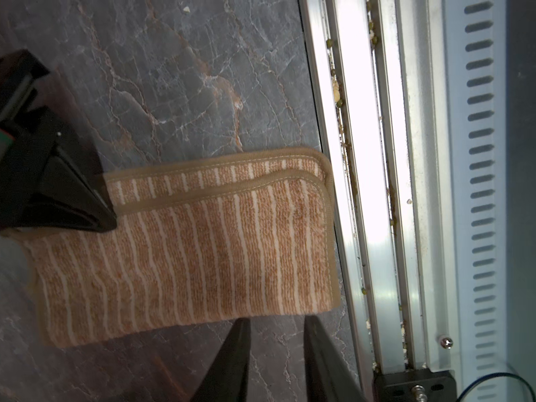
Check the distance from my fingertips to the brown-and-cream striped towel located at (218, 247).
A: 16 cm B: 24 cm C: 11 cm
C: 11 cm
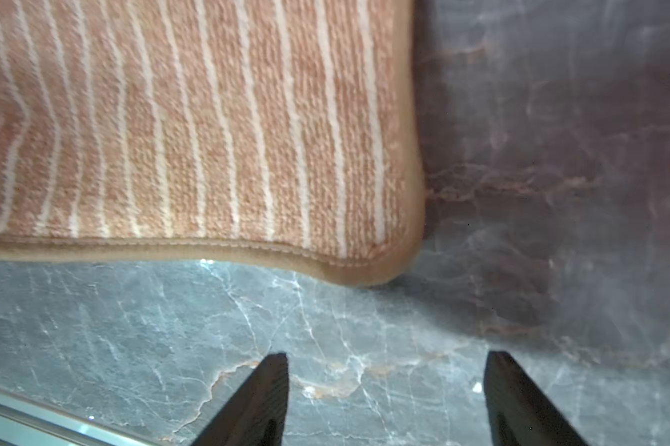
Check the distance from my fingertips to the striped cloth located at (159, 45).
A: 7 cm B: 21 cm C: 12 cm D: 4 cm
C: 12 cm
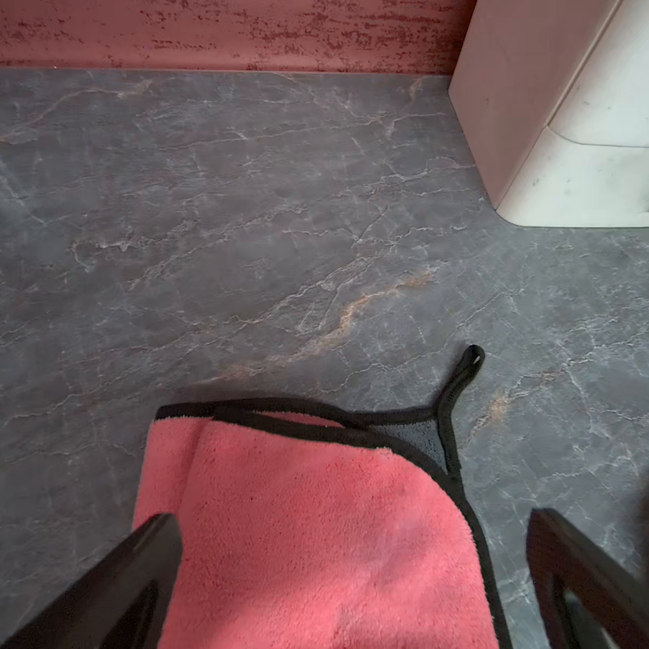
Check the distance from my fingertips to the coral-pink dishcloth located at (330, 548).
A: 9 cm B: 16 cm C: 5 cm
A: 9 cm
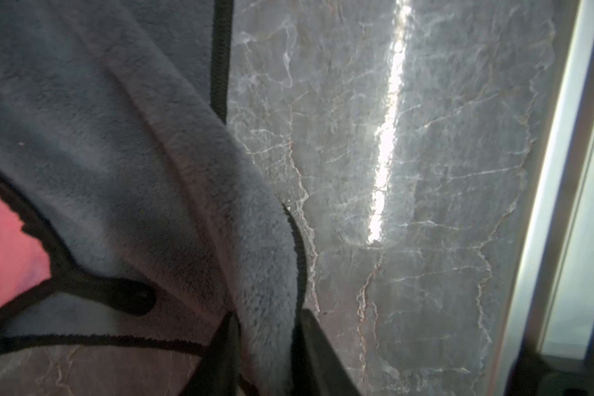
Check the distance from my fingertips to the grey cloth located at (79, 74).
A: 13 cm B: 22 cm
A: 13 cm
